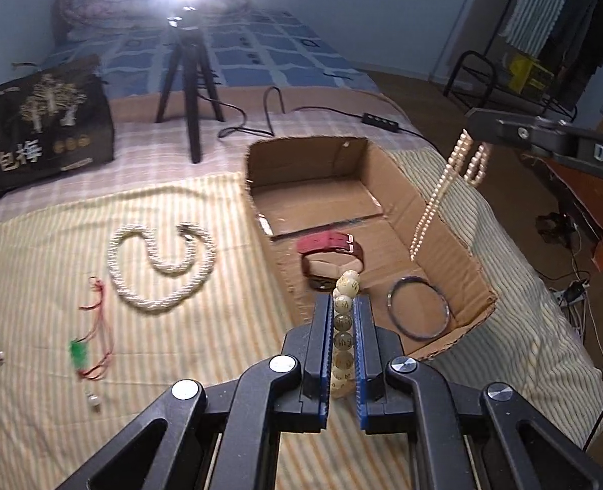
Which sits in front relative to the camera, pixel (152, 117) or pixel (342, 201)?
Pixel (342, 201) is nearer the lens.
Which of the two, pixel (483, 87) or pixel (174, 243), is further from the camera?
It would be pixel (483, 87).
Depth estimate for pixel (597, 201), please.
Looks like 39.3 inches.
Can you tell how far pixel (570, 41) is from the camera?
It's roughly 45.4 inches from the lens.
